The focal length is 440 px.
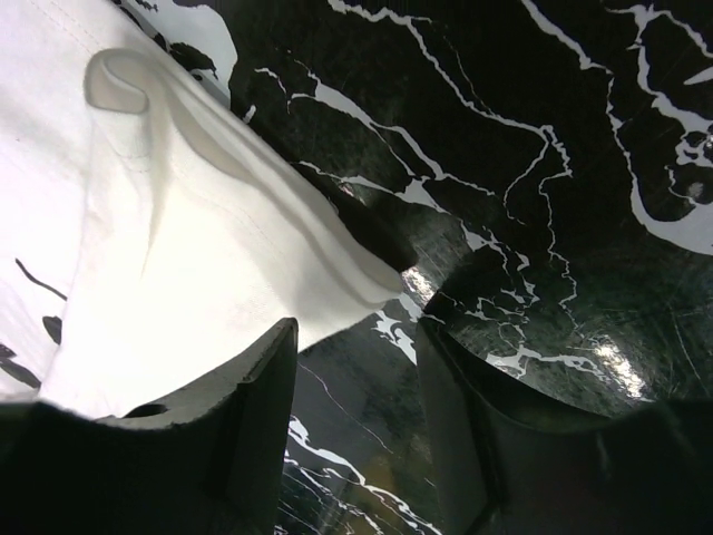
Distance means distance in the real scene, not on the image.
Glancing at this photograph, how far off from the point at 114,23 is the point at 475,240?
0.388 feet

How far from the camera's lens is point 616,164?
93 mm

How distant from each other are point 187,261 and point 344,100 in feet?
0.321

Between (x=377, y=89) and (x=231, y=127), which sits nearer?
(x=377, y=89)

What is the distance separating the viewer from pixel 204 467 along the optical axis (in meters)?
0.061

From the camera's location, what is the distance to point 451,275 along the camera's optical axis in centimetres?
13.2

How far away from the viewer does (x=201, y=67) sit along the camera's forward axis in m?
0.121

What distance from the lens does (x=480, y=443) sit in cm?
7.2

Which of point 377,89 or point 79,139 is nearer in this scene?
point 377,89

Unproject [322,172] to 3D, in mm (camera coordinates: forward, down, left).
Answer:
(127, -29, 11)

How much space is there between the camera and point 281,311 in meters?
0.165

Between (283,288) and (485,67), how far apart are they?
0.317 ft

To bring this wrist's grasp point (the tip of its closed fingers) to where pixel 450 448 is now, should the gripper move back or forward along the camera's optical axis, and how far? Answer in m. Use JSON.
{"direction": "back", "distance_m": 0.054}

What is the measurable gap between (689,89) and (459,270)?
0.067 meters

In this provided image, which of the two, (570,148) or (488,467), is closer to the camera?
(488,467)

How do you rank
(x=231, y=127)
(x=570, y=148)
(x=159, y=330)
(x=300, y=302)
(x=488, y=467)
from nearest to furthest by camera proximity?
(x=488, y=467), (x=570, y=148), (x=231, y=127), (x=300, y=302), (x=159, y=330)

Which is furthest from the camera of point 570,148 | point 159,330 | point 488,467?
point 159,330

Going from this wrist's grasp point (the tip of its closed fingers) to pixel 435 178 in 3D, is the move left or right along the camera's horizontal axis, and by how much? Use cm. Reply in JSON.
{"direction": "right", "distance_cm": 2.1}

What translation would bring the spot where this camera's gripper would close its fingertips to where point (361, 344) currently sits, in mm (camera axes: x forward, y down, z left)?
(23, 9, -2)

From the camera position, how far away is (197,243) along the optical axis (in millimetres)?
162

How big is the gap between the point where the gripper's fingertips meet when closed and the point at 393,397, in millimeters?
53

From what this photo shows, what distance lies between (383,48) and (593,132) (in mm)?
49

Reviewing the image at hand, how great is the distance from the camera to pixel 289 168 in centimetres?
12.9

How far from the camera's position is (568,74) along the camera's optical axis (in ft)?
0.284

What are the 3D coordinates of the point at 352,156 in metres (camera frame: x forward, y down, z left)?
(0.120, -0.032, 0.002)

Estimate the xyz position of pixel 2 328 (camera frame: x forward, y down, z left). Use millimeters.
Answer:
(358, 47, 298)
